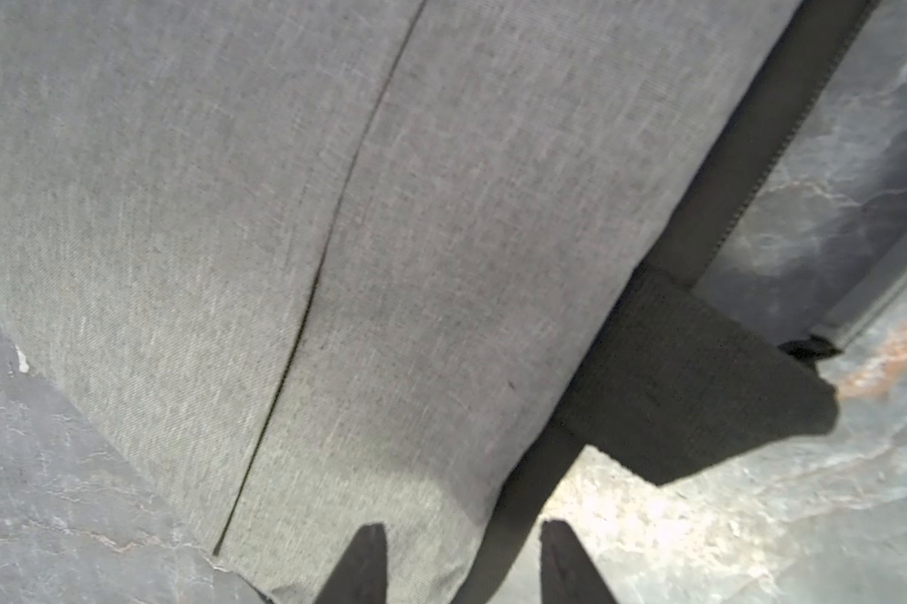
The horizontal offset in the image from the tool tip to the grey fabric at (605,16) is 1.1 in right.
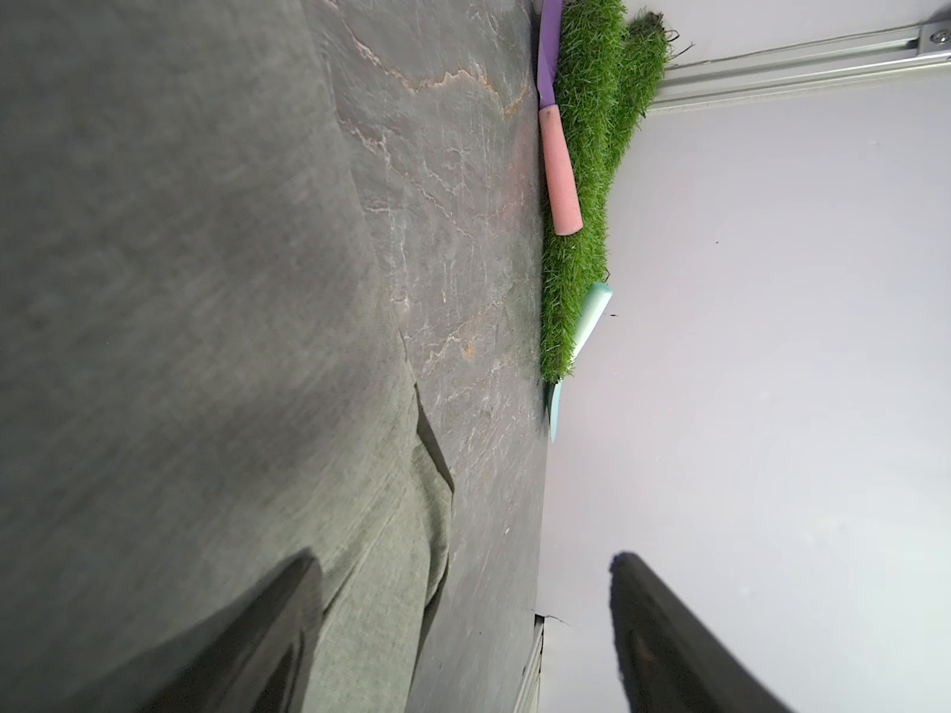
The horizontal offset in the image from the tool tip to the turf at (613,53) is 5.5 in right.
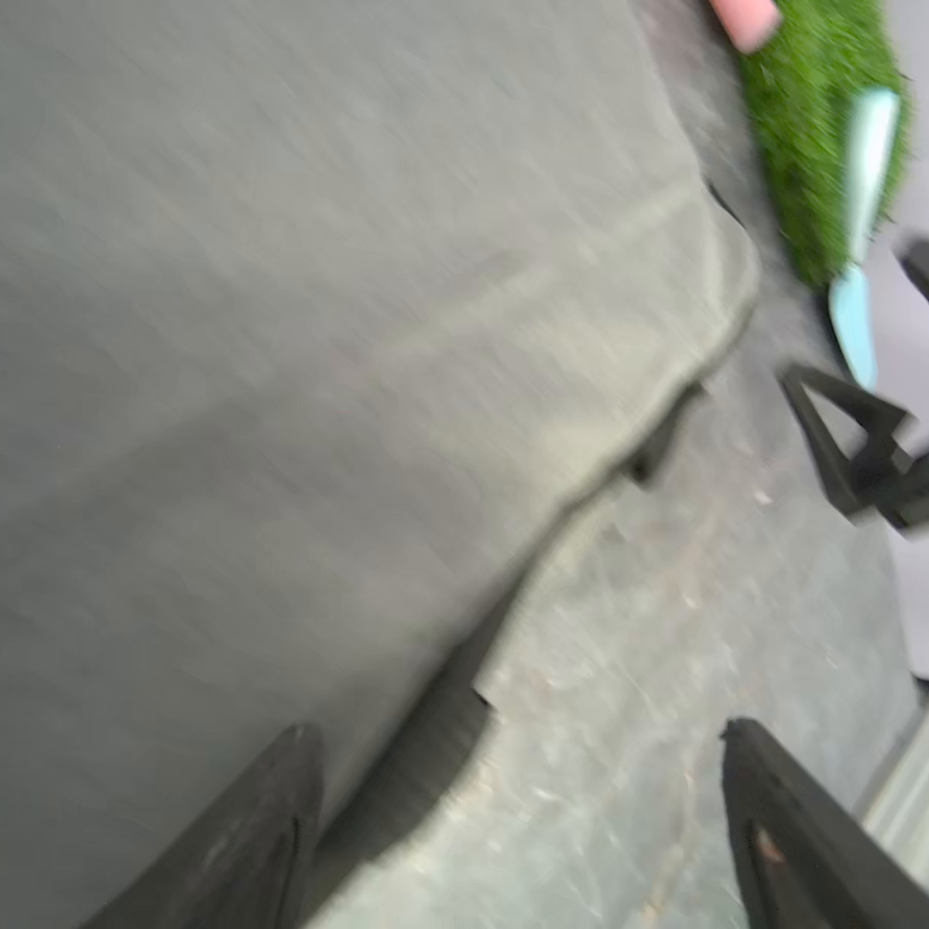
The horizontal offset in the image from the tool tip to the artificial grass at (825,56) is 8.1 in right.
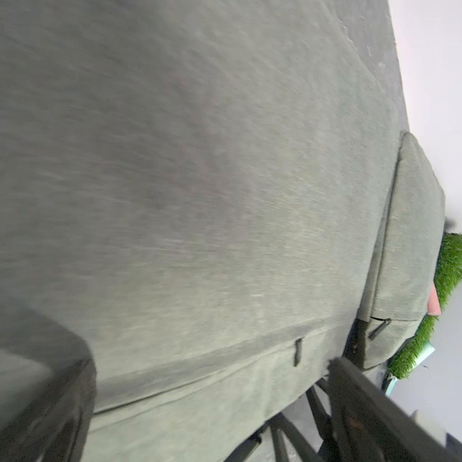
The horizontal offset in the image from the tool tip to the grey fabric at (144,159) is 0.9 in left.
